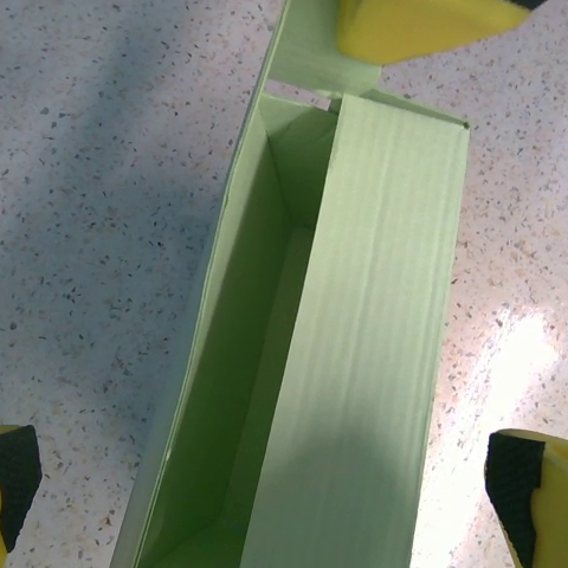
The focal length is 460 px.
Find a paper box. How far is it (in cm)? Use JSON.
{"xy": [282, 462], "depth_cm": 10.6}
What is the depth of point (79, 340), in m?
0.212
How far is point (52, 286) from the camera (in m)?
0.216
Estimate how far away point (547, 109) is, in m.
0.257
